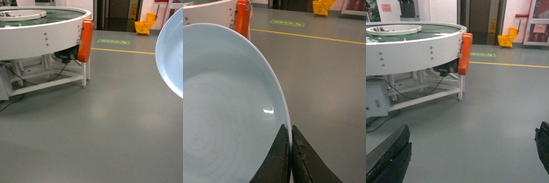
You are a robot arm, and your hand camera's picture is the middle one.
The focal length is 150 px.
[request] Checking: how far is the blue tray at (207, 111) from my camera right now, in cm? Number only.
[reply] 13.4
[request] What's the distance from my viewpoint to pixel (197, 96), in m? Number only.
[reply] 0.140
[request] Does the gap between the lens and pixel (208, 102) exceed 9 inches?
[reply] nope
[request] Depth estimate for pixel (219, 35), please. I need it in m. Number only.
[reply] 0.122
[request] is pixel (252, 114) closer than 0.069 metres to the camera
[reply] nope
